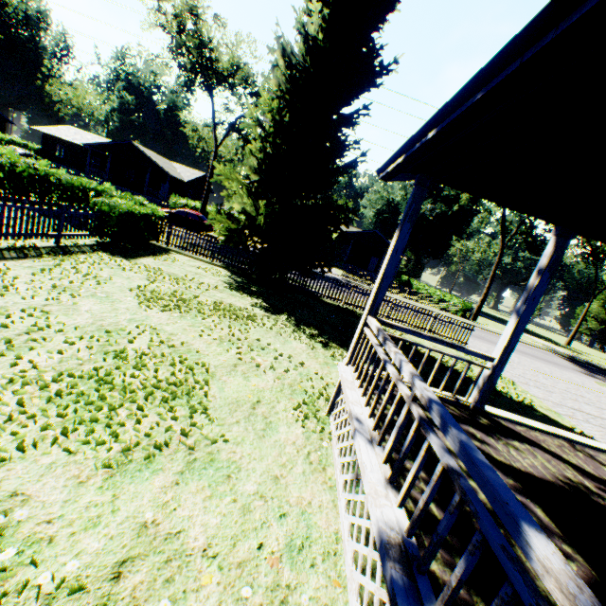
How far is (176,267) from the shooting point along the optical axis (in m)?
12.7

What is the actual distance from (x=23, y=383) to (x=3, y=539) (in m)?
2.17

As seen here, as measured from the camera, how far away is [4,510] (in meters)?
2.60

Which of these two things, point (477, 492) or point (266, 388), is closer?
point (477, 492)

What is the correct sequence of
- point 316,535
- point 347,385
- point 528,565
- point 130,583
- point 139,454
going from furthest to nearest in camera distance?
point 347,385 → point 139,454 → point 316,535 → point 528,565 → point 130,583

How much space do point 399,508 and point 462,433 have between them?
98cm

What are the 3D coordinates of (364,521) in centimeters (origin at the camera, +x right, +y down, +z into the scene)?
(62, 221, 307)

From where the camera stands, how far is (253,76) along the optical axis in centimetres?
3170

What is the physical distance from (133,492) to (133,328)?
4084 mm

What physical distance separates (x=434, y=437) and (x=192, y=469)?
2.81 m

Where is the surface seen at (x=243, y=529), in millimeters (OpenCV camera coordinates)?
(-611, 2342, 3129)

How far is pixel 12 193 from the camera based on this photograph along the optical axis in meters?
14.5

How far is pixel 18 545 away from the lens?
2.41 metres

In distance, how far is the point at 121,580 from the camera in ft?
7.93

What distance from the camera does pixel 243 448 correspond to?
4211 millimetres

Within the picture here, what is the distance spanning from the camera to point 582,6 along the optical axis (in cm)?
140

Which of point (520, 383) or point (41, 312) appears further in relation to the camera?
point (520, 383)

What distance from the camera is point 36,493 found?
2.81 m

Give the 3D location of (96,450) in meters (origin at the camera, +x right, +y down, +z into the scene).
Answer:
(-2.33, 1.66, 3.41)

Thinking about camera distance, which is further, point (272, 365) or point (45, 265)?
point (45, 265)

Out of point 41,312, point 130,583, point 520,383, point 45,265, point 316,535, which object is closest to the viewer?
point 130,583

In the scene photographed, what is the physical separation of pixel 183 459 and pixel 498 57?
15.6ft

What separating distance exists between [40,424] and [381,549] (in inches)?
152
